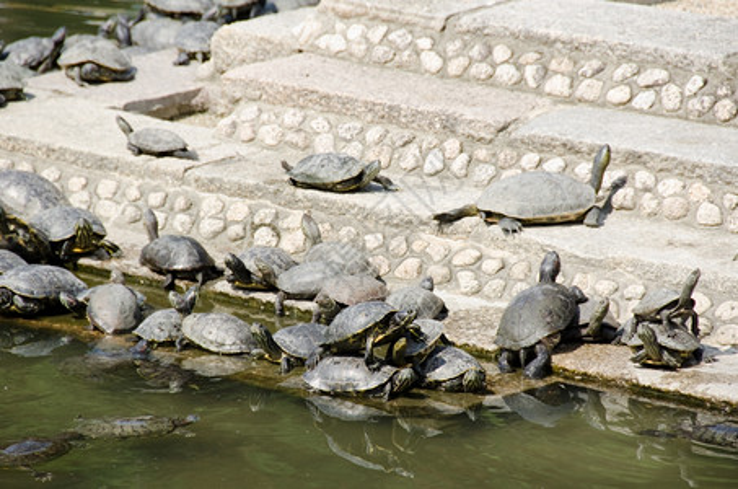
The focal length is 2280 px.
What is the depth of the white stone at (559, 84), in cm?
1720.3
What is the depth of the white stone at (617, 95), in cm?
1675.0
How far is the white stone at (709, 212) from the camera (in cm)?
1453.9
